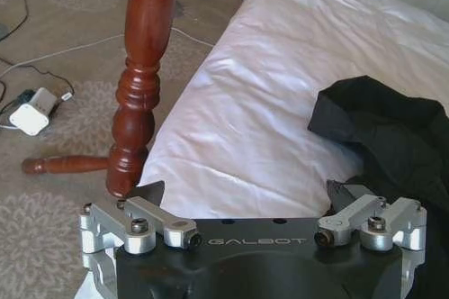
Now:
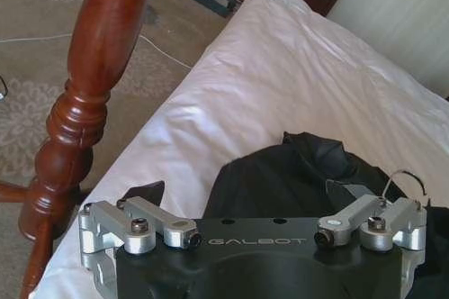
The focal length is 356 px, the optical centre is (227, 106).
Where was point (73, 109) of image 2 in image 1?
[134, 79]
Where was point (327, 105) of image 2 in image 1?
[342, 46]
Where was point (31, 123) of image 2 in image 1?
[96, 114]
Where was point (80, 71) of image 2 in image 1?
[136, 47]
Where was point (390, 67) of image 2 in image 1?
[407, 8]
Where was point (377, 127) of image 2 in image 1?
[392, 58]
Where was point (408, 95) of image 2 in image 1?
[427, 31]
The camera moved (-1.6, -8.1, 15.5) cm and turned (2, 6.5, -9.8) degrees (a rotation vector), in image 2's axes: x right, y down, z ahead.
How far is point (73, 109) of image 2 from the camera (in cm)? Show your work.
Same point in image 1: (134, 79)
Lens distortion: small
With the camera's turn undone = (134, 79) rotated by (-2, -6.5, 9.8) degrees = (95, 71)
Disparity in y = 71 - 109 = -38 px
Pixels from centre = 71 - 106 = -35 px
Depth = (focal length * move down - pixels from centre * move ahead) / disparity = (356 * (-8.1) - (-35) * 15.5) / (-38) = (-2883.6 - (-542.5)) / (-38) = -2341.1 / (-38) = 61.6 cm
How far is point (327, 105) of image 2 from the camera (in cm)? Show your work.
Same point in image 1: (342, 46)
Lens distortion: small
With the camera's turn undone = (342, 46) rotated by (-2, -6.5, 9.8) degrees = (306, 77)
Disparity in y = 77 - 105 = -28 px
Pixels from centre = 77 - 106 = -29 px
Depth = (focal length * move down - pixels from centre * move ahead) / disparity = (356 * (-8.1) - (-29) * 15.5) / (-28) = (-2883.6 - (-449.5)) / (-28) = -2434.1 / (-28) = 86.9 cm
